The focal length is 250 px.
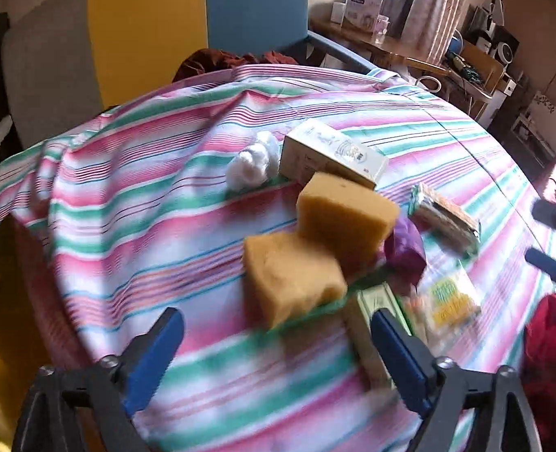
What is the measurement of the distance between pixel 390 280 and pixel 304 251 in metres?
0.09

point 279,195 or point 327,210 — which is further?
point 279,195

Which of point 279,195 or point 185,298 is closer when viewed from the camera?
point 185,298

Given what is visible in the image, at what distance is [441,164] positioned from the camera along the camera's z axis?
0.32 m

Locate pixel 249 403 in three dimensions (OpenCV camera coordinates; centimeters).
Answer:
(-1.9, 11.5, 13.2)

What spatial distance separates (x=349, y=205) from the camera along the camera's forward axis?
172 millimetres

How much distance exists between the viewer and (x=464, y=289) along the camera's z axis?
17.5 centimetres

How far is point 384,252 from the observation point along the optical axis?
7.79 inches

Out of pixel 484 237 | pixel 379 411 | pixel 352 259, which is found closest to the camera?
pixel 379 411

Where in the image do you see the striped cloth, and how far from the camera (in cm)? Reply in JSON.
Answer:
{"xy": [152, 214], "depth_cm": 20.5}

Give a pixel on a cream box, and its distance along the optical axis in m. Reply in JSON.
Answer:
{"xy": [333, 155], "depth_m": 0.211}

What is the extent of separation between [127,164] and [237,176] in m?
0.14

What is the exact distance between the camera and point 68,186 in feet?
0.67

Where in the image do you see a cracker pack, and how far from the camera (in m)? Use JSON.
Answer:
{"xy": [445, 217], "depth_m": 0.233}

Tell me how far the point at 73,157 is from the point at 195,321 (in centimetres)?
26.9

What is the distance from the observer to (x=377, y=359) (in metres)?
0.14

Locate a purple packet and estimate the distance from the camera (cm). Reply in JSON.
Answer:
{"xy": [406, 249], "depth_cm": 17.8}

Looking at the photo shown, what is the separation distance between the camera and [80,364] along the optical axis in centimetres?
12.1

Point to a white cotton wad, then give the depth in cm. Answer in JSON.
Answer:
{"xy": [251, 164], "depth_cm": 21.6}

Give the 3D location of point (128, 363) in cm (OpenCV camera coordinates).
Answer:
(-5.3, 4.8, 6.6)

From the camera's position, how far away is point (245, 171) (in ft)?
0.71

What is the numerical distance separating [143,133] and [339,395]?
0.34 metres

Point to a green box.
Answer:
(379,303)
